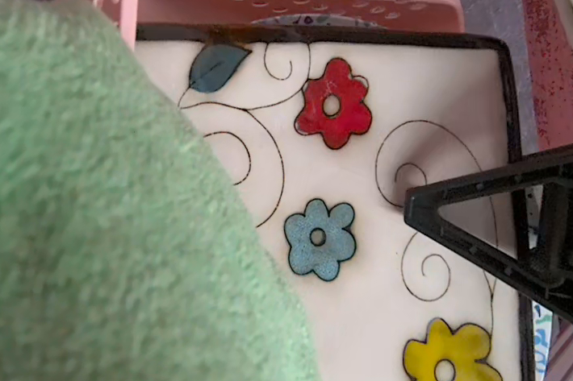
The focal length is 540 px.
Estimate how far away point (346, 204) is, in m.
0.257
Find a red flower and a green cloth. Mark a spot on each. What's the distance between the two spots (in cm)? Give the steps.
Red flower: at (335, 115), depth ~ 26.0 cm
Green cloth: at (39, 304), depth ~ 5.6 cm
Gap in the image plane ~ 7.7 cm
Depth gap = 26.0 - 5.6 = 20.4 cm
Distance = sqrt(gap in the image plane**2 + depth gap**2) = sqrt(7.7**2 + 20.4**2) = 21.8 cm
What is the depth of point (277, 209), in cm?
24.9
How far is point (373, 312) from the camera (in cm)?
25.7
